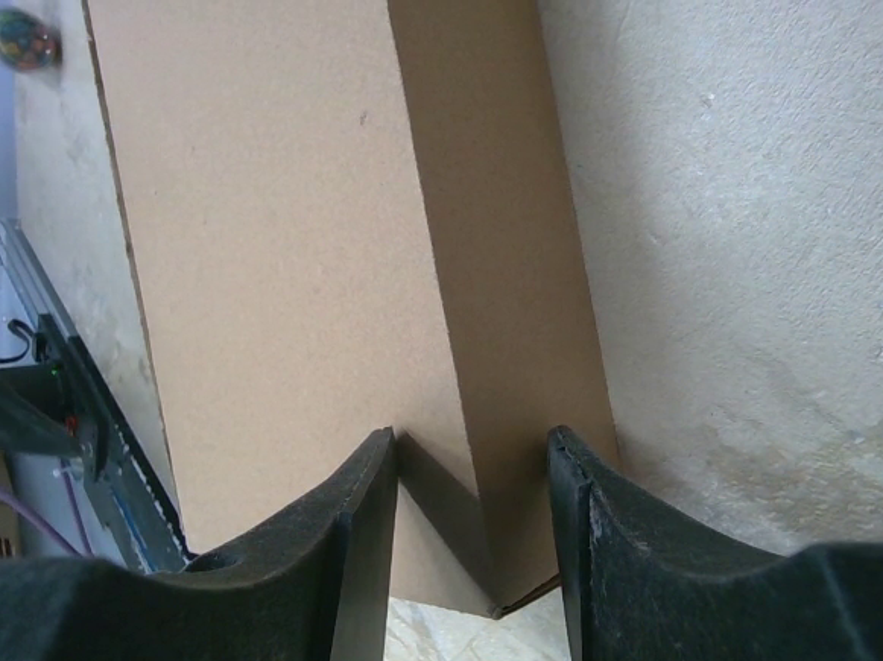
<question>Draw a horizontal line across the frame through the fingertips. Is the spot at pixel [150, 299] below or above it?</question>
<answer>above</answer>
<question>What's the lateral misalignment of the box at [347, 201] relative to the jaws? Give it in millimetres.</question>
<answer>left: 32 mm</answer>
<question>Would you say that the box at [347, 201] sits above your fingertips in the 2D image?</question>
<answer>yes</answer>
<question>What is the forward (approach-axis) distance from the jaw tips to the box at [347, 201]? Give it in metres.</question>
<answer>approximately 0.043 m</answer>
